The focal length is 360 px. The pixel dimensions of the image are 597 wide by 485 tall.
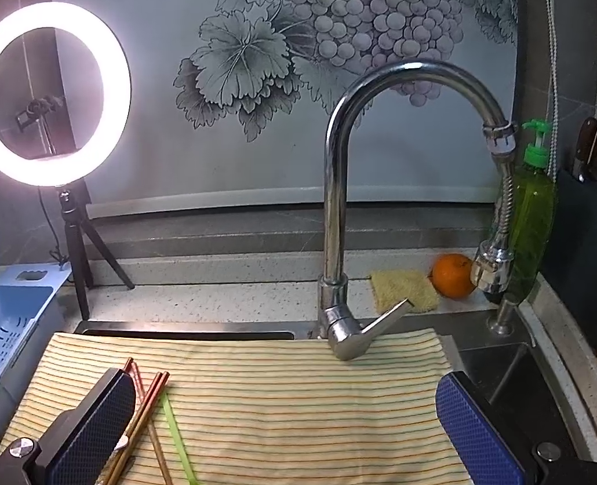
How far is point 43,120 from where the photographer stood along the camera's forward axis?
16.91 inches

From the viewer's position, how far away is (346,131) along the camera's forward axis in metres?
0.315

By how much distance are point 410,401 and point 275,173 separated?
387 millimetres

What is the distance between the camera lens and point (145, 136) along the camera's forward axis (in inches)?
20.57

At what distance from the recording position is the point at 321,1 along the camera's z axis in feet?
1.393

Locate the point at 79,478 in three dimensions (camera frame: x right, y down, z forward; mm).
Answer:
(-55, 59, 63)

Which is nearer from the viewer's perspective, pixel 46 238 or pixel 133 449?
pixel 133 449

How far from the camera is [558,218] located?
46.5 cm

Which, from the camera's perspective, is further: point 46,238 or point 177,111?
point 46,238

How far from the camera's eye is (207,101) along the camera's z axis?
0.499 meters

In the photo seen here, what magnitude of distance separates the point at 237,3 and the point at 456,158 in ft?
1.368

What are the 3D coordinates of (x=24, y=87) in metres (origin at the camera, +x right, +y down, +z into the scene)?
(-0.419, -0.252, 0.396)

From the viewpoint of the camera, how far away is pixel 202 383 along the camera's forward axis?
36.6cm

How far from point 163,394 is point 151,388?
0.57 inches

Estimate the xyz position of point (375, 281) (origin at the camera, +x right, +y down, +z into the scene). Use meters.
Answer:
(0.121, 0.059, 0.548)

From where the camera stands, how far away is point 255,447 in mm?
297

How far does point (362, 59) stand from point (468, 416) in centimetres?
50.1

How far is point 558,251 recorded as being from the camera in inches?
18.14

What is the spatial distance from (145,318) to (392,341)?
1.205ft

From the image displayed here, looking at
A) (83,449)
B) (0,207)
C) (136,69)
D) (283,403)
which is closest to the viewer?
(83,449)

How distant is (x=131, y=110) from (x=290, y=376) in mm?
456

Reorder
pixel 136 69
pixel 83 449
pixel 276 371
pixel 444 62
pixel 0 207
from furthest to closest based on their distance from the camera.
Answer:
pixel 0 207 → pixel 136 69 → pixel 276 371 → pixel 444 62 → pixel 83 449

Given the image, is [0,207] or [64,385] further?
[0,207]
